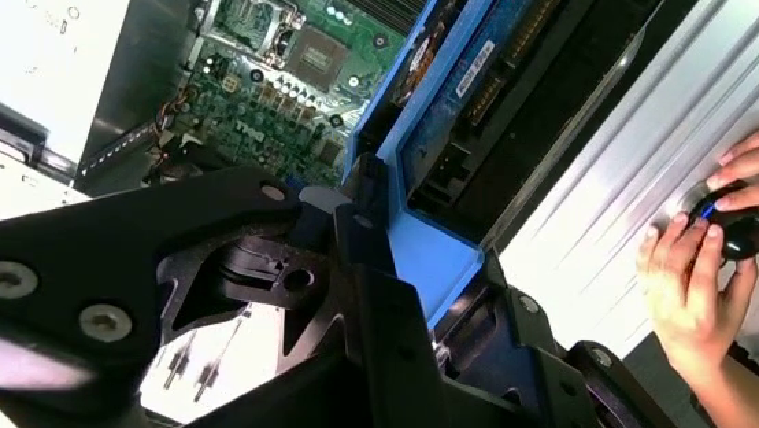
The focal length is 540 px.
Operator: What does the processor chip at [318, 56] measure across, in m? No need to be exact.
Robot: About 0.04 m across.
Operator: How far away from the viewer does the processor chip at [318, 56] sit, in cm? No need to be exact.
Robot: Around 44 cm.
